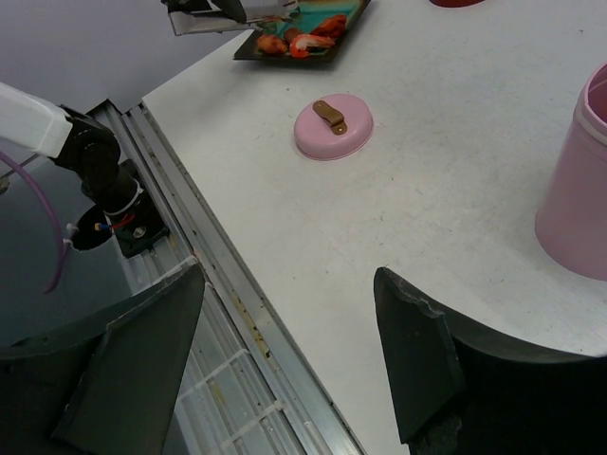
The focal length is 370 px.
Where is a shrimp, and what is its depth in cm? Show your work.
Position in the image: (304, 42)
Edge pixels: (290, 45), (331, 45)
Size in pixels = 331 - 290 = 41 px
Actual size ≈ 6.7 cm
Depth = focal length * actual size / size in pixels = 370 * 6.7 / 41 = 60.5 cm
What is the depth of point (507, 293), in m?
0.337
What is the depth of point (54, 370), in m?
0.060
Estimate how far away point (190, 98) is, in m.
0.680
